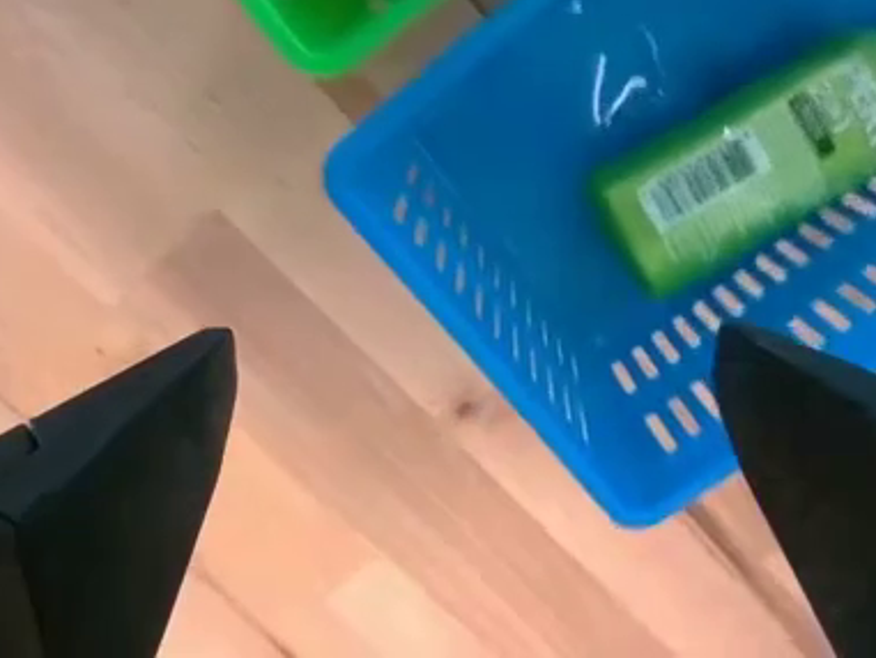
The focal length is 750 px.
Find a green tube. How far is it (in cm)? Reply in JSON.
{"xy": [794, 152], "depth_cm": 17.5}
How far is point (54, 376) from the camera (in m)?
0.217
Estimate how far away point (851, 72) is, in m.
0.173
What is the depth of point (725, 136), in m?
0.177
